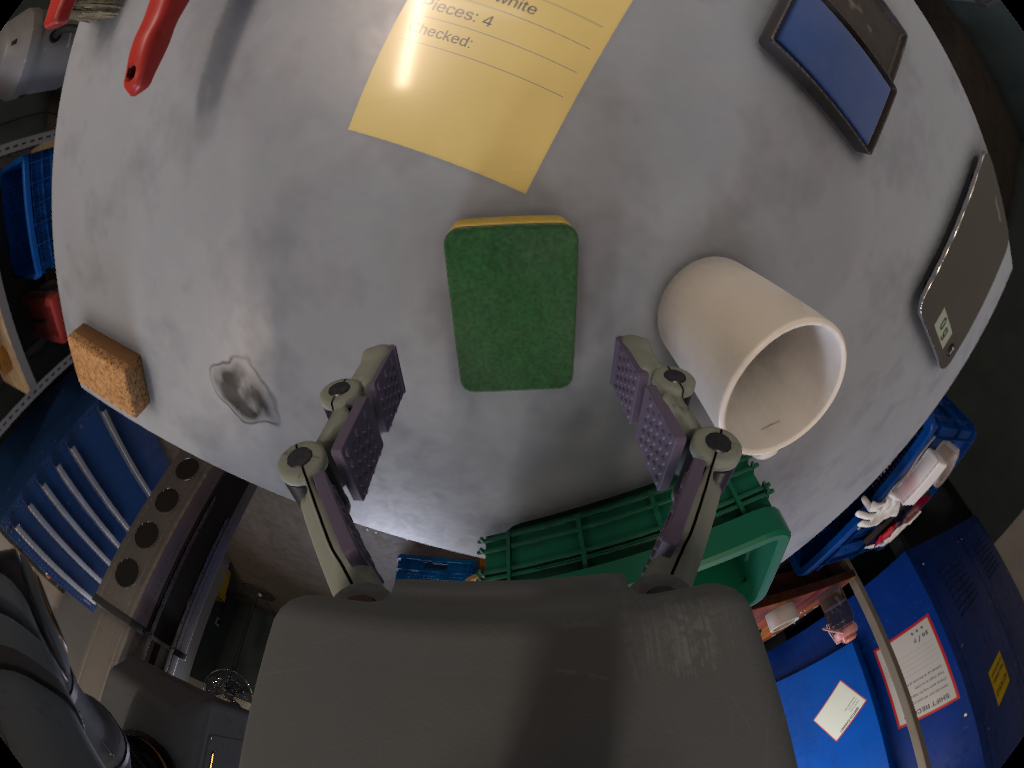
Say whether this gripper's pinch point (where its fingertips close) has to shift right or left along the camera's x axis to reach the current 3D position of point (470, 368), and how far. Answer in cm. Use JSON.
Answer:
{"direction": "left", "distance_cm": 2.1}

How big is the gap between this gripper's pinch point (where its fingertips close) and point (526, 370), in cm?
7.0

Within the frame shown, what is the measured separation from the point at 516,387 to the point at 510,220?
0.093m

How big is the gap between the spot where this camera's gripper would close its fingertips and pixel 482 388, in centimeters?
7.7

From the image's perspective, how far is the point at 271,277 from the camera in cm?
20.2

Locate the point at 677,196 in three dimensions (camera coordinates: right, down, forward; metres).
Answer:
(0.094, -0.107, 0.181)

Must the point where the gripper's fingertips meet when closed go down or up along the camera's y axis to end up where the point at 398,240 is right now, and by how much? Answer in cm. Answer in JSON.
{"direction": "up", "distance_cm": 7.8}

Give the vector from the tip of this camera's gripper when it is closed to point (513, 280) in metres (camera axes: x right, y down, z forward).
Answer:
(0.003, -0.048, 0.039)

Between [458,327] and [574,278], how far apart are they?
0.212 feet

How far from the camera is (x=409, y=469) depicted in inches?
11.83

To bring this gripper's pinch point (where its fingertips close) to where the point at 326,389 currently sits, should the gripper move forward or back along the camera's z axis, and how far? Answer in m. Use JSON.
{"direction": "back", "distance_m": 0.025}

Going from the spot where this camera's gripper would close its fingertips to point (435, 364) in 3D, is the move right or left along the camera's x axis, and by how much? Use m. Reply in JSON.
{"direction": "left", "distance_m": 0.048}

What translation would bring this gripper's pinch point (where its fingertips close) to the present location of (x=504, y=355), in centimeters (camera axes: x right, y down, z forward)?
(-0.2, -1.2, 6.3)

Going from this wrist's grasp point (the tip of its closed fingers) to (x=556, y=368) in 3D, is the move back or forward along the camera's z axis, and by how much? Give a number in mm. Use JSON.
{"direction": "forward", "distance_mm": 68}

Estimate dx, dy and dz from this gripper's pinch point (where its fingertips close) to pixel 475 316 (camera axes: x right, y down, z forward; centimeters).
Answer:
(-1.7, -3.2, 4.9)

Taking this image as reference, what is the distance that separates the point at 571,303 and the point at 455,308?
59mm

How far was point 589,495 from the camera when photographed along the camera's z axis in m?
0.324

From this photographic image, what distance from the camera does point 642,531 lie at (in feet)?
0.900

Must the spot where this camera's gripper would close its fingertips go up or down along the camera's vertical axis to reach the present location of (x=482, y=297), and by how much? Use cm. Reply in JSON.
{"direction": "up", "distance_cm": 4.0}

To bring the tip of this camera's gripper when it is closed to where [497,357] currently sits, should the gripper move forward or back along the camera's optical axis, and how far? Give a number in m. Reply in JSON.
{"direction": "forward", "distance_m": 0.064}
